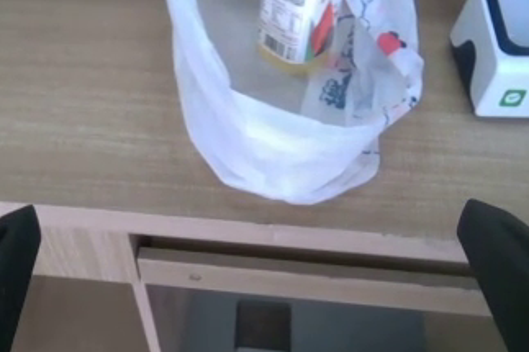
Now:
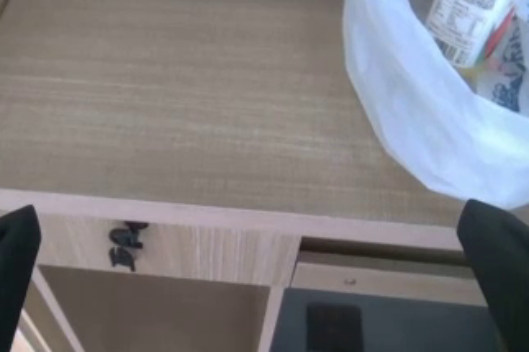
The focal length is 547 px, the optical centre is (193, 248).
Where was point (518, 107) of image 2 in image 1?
[344, 102]
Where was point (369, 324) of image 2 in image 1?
[296, 324]
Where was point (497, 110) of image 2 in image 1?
[254, 105]
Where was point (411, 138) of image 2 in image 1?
[206, 134]
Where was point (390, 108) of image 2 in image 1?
[192, 105]
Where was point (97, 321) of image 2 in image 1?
hidden
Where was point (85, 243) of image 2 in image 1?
out of view
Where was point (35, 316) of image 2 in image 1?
out of view
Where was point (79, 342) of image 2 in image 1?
out of view
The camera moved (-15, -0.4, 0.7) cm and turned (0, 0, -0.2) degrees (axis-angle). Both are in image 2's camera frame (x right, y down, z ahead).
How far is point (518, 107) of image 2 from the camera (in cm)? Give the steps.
Same point in image 1: (344, 102)
Lens distortion: small
Without the rotation = (344, 102) rotated by (0, 0, 0.2) degrees = (345, 103)
Disparity in x = 345 − 518 = -173 px
Pixels from centre = 345 − 193 = 152 px
Depth = (focal length × move right − pixels from centre × move ahead) ÷ disparity = (547 × (-15) − 152 × 0.7) ÷ (-173) = (-8205 − 106.4) ÷ (-173) = -8311.4 ÷ (-173) = 48.0 cm
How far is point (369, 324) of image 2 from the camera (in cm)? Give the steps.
Same point in image 1: (296, 324)
Lens distortion: small
Without the rotation = (296, 324) rotated by (0, 0, 0.2) degrees = (296, 324)
Disparity in x = 296 − 369 = -73 px
Pixels from centre = 296 − 193 = 103 px
Depth = (focal length × move right − pixels from centre × move ahead) ÷ disparity = (547 × (-15) − 103 × 0.7) ÷ (-73) = (-8205 − 72.1) ÷ (-73) = -8277.1 ÷ (-73) = 113.4 cm
